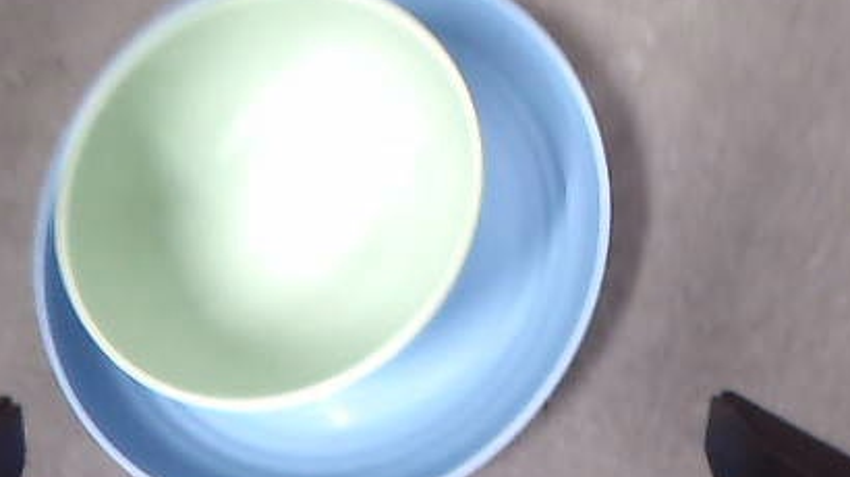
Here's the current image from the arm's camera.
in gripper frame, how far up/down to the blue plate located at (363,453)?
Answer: Down: 11 cm
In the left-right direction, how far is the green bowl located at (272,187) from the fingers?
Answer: Left: 3 cm
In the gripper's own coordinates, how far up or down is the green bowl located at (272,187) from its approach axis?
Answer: Down: 5 cm
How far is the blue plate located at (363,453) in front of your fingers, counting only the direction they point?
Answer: 15 cm
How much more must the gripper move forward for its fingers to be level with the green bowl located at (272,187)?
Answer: 22 cm
